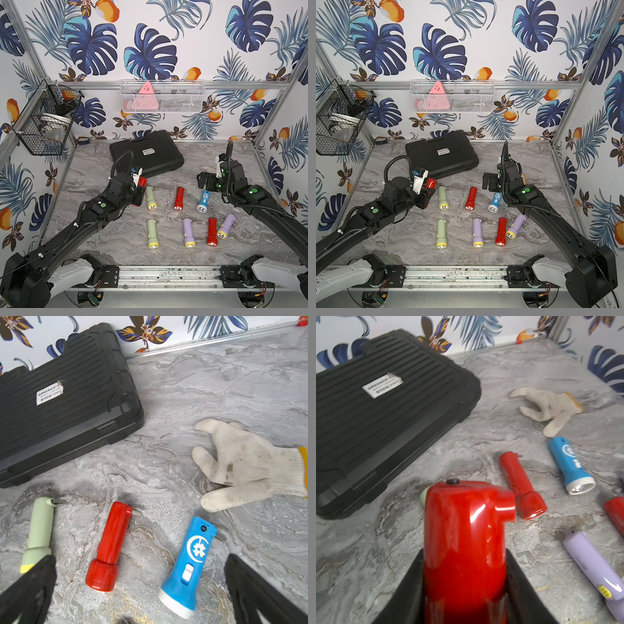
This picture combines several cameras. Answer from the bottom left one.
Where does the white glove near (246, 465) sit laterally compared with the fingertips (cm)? Right: 16.4 cm
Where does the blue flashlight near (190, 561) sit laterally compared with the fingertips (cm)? Right: 6.5 cm
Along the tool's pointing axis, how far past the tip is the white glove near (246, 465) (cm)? 18.3 cm
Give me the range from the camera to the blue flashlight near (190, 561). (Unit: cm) 23.6 cm
